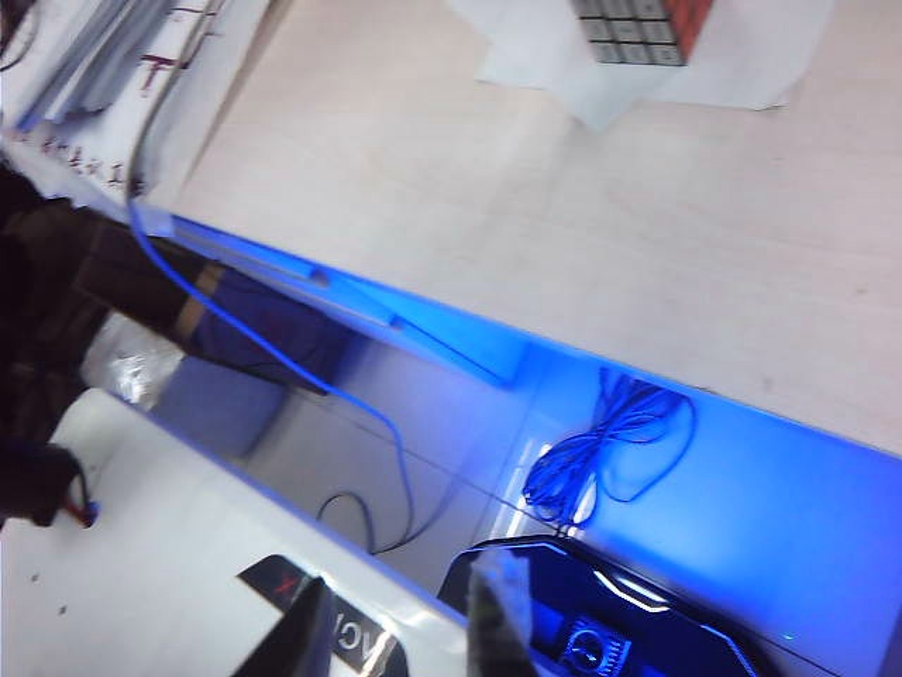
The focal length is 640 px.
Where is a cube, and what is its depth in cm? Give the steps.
Pixel: (627, 31)
Endpoints: (584, 33), (699, 33)
Apparent size = 699 - 584 = 115 px
True size ~ 6.5 cm
Distance from the camera = focal length * true size / apparent size = 640 * 6.5 / 115 = 36.2 cm
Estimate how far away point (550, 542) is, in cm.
108.4
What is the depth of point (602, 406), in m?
1.136
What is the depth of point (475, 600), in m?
0.089
